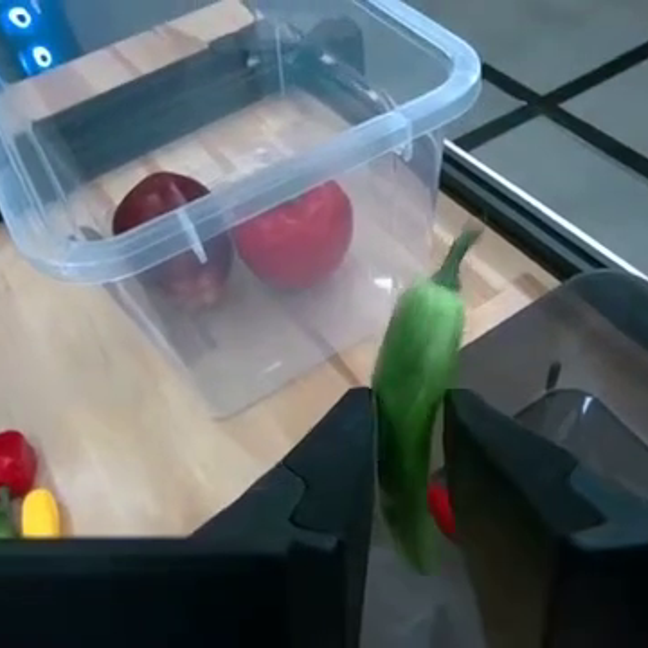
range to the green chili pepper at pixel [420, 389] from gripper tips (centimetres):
0.6
